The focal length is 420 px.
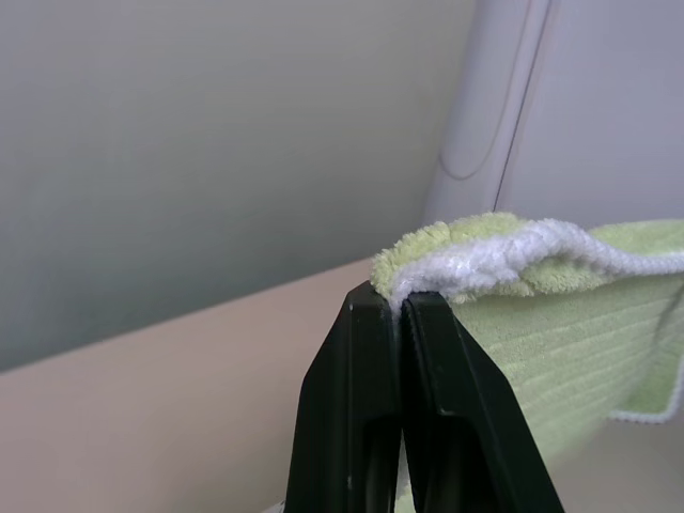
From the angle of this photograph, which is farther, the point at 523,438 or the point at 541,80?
the point at 541,80

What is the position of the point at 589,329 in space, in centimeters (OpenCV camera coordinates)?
(8.7, 2.5, 14.6)

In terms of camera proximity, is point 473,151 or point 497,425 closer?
point 497,425

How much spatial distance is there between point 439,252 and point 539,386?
0.090 m

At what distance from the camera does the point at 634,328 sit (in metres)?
0.169

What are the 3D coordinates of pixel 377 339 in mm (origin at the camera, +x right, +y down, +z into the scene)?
(6, 14, 70)

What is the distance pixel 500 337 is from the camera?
0.386ft

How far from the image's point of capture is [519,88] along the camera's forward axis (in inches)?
28.24

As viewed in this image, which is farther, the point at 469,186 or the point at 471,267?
the point at 469,186

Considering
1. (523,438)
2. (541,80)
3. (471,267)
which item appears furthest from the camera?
(541,80)

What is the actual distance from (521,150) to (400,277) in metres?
0.758

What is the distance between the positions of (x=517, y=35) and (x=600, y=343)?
70.0cm

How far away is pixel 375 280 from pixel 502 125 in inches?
29.98

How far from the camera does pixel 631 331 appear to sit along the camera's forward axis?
16.7 cm

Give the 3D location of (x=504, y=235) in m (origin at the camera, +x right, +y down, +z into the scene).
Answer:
(0.036, -0.005, 0.094)

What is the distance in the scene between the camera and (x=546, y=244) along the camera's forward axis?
3.76 inches

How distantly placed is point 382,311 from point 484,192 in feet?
2.576

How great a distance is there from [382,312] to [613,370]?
0.520ft

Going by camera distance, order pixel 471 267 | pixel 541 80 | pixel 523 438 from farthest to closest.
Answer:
pixel 541 80
pixel 471 267
pixel 523 438

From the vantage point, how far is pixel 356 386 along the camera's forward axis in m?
0.062

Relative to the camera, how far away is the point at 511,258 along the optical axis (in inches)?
3.67

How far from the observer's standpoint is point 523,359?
0.130m

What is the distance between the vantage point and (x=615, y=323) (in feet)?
0.513
